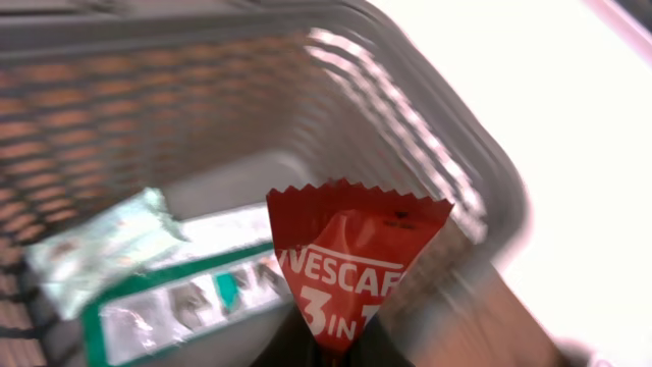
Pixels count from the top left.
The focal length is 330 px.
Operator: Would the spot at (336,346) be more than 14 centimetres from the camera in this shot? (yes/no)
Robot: no
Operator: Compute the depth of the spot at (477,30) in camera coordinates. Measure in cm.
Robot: roughly 47.2 centimetres
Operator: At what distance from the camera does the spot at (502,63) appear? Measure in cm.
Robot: roughly 46.6 centimetres
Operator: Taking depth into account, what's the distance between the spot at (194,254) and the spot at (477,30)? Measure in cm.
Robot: roughly 48.8 centimetres
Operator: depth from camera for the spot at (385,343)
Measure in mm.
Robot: roughly 62 millimetres
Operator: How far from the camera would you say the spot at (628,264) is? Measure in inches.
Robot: roughly 18.1 inches
